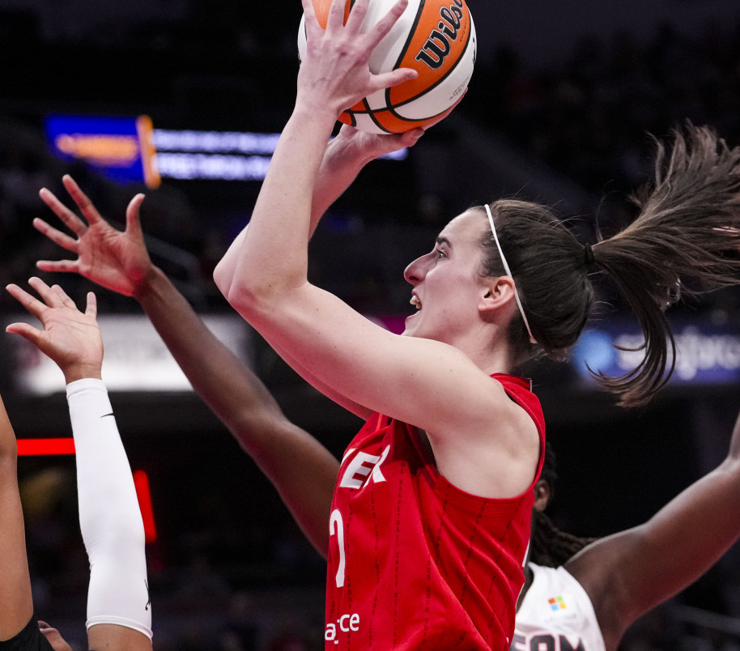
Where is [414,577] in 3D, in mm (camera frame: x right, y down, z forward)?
(80, 451, 2191)

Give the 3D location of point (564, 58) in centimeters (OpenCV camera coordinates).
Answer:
(320, -439, 2033)

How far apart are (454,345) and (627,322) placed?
40.6ft

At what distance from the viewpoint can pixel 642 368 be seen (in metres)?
2.72

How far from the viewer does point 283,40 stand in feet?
63.8

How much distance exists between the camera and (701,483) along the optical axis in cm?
320

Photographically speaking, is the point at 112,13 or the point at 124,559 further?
the point at 112,13

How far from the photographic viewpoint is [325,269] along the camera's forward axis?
16.0 meters

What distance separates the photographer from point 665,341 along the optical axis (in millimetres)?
2683

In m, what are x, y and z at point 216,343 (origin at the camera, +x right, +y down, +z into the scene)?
(-0.41, 0.05, 3.25)

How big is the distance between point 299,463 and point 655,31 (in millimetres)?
18286

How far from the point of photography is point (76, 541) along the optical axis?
45.3 feet

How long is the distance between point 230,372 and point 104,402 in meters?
0.53

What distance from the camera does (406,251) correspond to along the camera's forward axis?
54.9ft

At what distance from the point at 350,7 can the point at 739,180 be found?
1.07 metres

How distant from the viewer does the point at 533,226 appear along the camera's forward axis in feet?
8.11

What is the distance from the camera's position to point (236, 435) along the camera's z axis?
3249 mm

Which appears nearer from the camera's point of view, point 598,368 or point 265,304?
point 265,304

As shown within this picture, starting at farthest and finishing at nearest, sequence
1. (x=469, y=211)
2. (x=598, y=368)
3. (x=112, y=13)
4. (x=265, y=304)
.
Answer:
(x=112, y=13)
(x=598, y=368)
(x=469, y=211)
(x=265, y=304)

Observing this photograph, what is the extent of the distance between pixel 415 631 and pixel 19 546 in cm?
72

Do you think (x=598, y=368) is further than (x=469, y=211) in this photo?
Yes

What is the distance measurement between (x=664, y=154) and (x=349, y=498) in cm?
132

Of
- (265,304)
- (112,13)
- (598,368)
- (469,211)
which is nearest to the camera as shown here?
(265,304)
